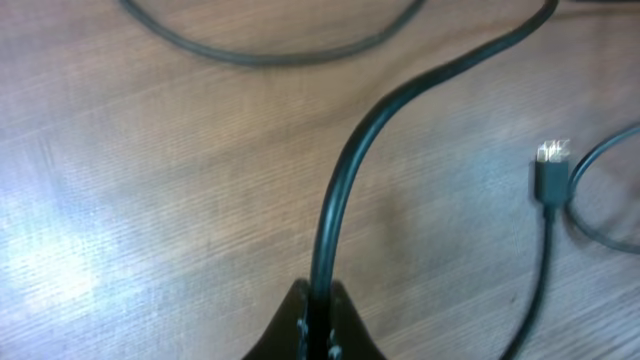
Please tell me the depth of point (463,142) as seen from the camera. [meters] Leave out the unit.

0.216

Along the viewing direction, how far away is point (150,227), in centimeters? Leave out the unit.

18.5

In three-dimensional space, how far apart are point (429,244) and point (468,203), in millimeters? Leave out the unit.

38

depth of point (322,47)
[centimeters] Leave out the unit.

21.3

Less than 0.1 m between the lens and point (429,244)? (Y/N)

N

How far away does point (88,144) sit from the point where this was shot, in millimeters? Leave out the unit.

187

